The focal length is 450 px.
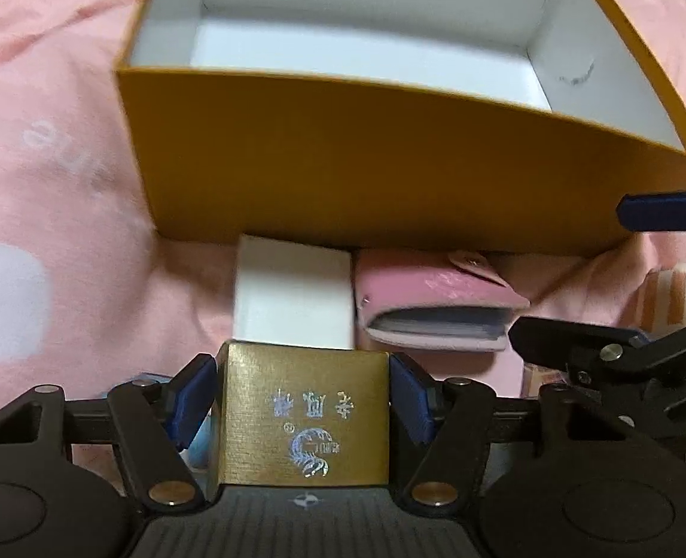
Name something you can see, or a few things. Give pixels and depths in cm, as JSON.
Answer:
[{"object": "white box", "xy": [293, 302], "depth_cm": 21.6}, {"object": "small gold box", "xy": [303, 425], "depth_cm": 12.3}, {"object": "big orange box", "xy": [363, 167], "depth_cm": 19.0}, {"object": "pink card wallet", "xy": [441, 305], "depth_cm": 18.6}]

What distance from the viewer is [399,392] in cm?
12.4

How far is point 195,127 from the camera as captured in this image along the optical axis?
0.16 meters

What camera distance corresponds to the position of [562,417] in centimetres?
8.1

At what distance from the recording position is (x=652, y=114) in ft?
0.71

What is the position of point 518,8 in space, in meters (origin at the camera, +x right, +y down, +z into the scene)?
(0.161, -0.234, 0.319)

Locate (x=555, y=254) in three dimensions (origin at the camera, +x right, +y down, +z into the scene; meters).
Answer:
(0.145, -0.015, 0.279)

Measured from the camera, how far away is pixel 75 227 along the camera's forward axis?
0.524 ft

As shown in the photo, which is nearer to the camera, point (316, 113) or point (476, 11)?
point (316, 113)

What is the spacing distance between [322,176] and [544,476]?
0.16 m

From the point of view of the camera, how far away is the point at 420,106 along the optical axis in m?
0.15

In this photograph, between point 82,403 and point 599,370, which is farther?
point 599,370

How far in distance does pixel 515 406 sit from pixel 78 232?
0.558ft

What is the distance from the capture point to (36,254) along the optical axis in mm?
138

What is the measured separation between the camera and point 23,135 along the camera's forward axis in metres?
0.15

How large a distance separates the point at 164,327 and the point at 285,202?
0.08m

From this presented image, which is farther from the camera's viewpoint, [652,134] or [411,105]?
[652,134]

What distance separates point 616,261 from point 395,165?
18.5cm
